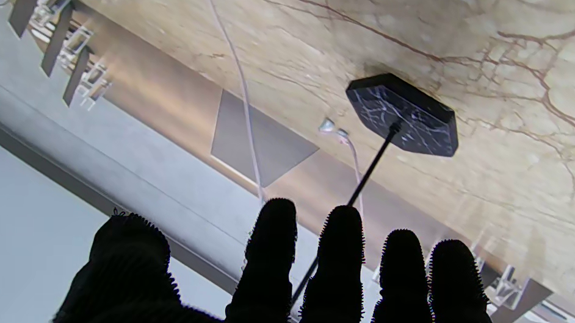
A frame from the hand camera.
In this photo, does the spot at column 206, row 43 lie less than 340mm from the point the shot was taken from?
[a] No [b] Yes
a
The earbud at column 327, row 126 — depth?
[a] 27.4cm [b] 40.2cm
b
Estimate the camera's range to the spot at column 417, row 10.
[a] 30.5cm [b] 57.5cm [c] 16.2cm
c
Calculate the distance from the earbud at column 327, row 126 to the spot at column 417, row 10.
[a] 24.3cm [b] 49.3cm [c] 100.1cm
a
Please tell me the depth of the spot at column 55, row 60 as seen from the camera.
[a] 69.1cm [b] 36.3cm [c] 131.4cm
a
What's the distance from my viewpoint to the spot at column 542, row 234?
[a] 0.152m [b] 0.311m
b
